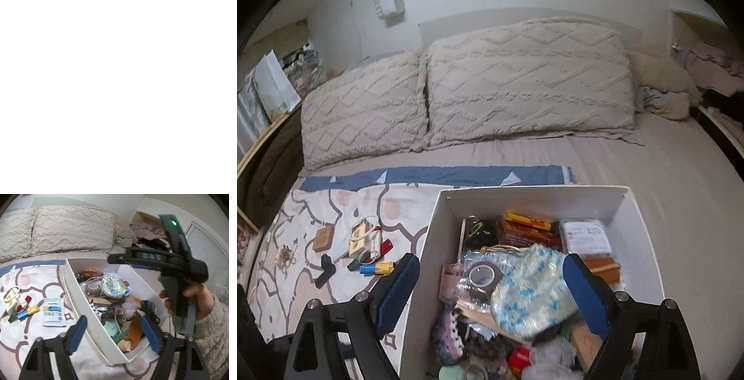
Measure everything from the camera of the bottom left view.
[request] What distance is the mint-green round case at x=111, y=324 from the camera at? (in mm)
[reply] 204 mm
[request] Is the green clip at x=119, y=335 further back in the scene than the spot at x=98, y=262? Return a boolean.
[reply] false
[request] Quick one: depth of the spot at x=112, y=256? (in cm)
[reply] 14.8 cm
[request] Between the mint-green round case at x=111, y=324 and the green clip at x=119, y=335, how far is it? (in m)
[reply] 0.038 m
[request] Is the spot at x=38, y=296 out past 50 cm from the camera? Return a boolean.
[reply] false
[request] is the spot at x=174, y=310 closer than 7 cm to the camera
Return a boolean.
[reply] false
